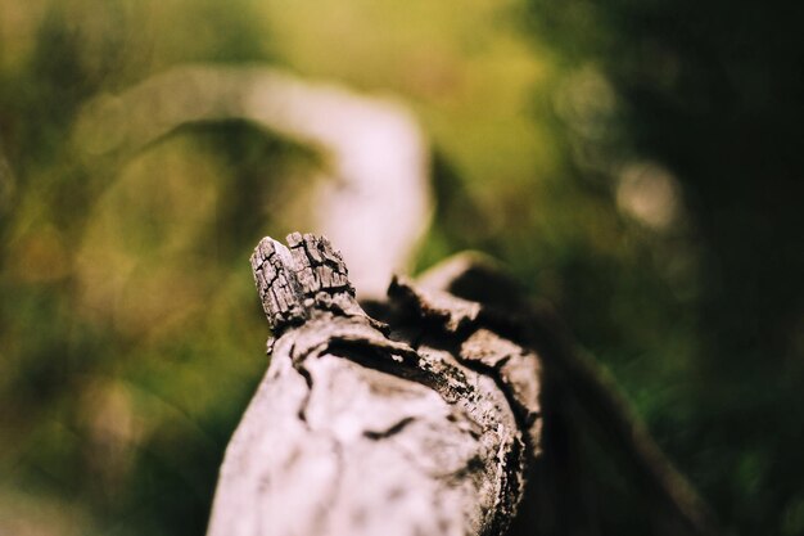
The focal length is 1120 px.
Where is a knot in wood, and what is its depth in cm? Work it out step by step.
Position in the image: (299, 279)
Edge pixels: (252, 270), (353, 288)
Size in the image = √((353 − 252)² + (288 − 270)²) = 103 px
Physical size ≈ 2.6 cm
Depth = focal length × physical size ÷ size in the image = 1120 × 2.6 ÷ 103 = 28.3 cm
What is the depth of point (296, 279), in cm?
28.1
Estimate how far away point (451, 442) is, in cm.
26.0
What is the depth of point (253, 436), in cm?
25.7
